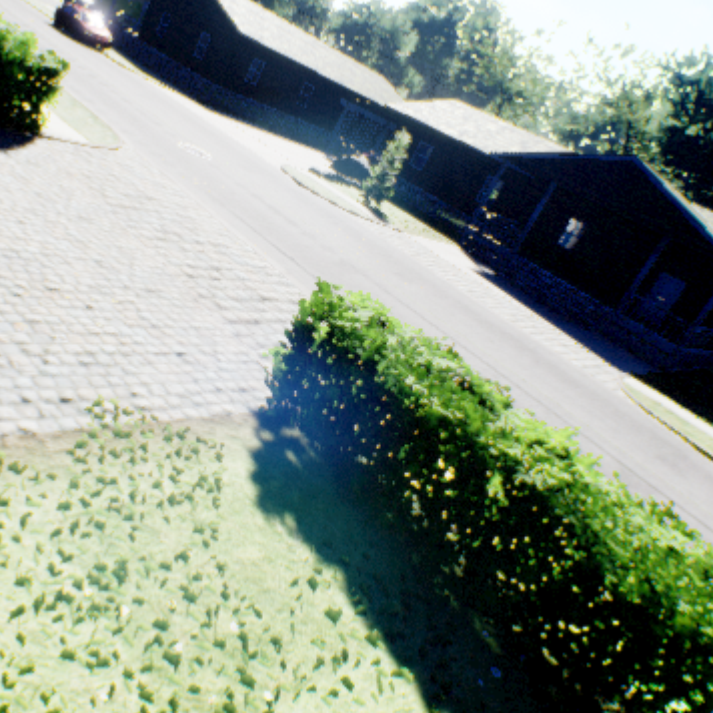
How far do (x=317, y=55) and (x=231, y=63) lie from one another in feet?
29.2

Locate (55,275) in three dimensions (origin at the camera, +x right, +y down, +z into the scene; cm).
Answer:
(-418, -113, 843)

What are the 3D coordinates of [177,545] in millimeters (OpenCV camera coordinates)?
(-1531, 1561, 5537)

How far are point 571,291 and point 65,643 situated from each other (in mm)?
26149

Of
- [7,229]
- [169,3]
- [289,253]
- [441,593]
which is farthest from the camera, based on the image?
[169,3]

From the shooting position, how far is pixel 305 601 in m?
5.80

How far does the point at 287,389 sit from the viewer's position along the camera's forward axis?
7.87 meters

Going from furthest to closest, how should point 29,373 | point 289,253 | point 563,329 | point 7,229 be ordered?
point 563,329 > point 289,253 > point 7,229 > point 29,373

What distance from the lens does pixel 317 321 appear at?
8.33 m

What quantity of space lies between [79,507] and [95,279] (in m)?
4.59

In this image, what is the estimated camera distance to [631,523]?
20.5ft

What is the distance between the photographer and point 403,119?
3780 cm

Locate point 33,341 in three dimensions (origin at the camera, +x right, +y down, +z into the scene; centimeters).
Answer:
(-363, -17, 688)

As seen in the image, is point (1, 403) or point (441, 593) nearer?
point (1, 403)

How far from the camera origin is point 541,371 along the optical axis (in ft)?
55.4

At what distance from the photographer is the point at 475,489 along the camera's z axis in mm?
6574

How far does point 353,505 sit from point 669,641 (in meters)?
3.11

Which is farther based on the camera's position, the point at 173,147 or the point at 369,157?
the point at 369,157

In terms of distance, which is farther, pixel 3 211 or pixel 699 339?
pixel 699 339

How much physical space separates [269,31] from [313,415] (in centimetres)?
3862

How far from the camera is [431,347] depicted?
7.71 metres

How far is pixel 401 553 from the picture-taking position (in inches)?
280

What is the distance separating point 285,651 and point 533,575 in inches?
90.3
